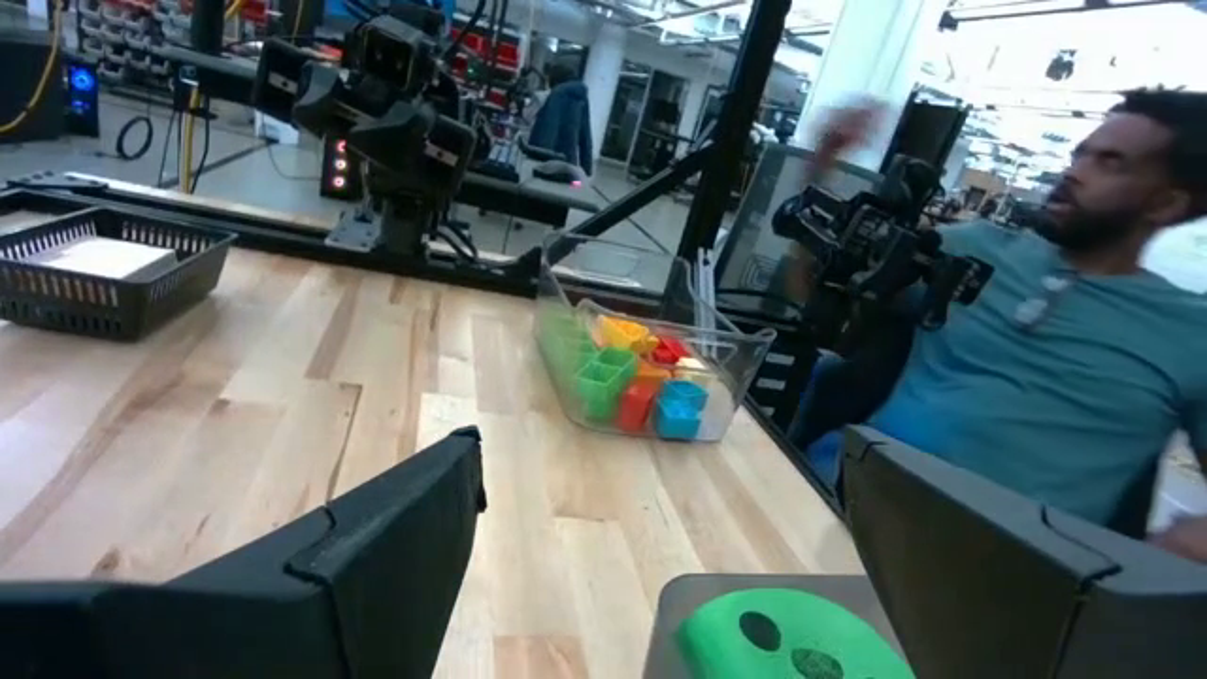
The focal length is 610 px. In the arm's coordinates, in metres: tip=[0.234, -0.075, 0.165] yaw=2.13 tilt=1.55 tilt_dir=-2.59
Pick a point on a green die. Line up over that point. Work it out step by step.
Green die: pixel (783, 638)
Where the gripper would land: below the picture
Error right in the picture: about 0.080 m
Error up in the picture: about 0.069 m
Picture right, in the arm's axes = (cos(yaw), sin(yaw)) = (cos(2.13), sin(2.13)) = (-0.531, 0.848)
Picture up, in the arm's axes = (-sin(yaw), cos(yaw)) = (-0.848, -0.531)
Move = error right * picture right + error up * picture up = 0.080 * (-0.531, 0.848) + 0.069 * (-0.848, -0.531) = (-0.101, 0.031) m
Goal = tip + move = (0.234, -0.075) + (-0.101, 0.031) = (0.133, -0.044) m
Length of the move = sqrt((-0.101)^2 + 0.031^2) = 0.106 m
Lined up before moving (within 0.02 m)? 0.106 >= 0.02, so no
